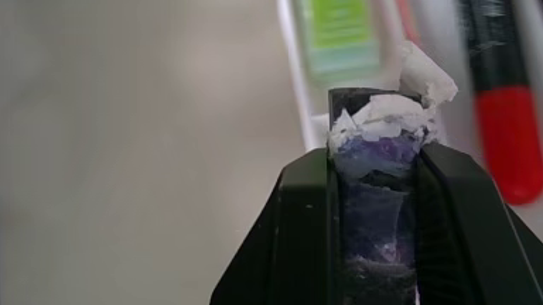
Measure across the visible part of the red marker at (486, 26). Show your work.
Actual size ≈ 1.6 cm
Edge pixels: (463, 31), (513, 22)
Size in pixels = √((513 - 463)² + (31 - 22)²) = 51 px
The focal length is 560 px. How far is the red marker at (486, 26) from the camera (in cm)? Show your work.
Distance from the camera = focal length · actual size / size in pixels = 560 · 1.6 / 51 = 17.6 cm
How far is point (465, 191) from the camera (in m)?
0.076
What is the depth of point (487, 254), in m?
0.066
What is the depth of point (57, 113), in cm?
21.9
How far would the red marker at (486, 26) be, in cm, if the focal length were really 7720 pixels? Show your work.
Distance from the camera = focal length · actual size / size in pixels = 7720 · 1.6 / 51 = 242.2 cm
